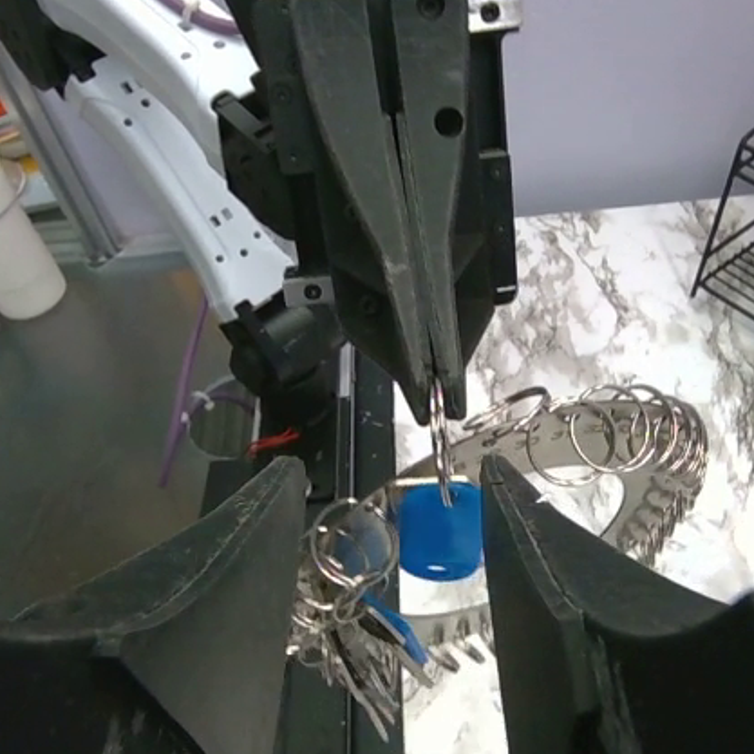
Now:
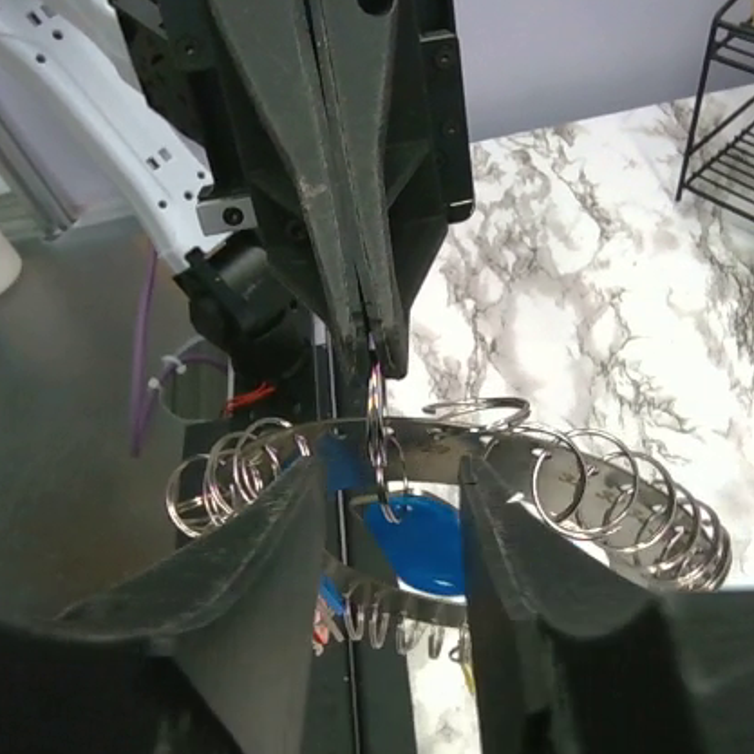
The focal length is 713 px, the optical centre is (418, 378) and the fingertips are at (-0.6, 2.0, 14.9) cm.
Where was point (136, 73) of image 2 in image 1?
[224, 164]
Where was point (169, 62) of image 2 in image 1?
[257, 162]
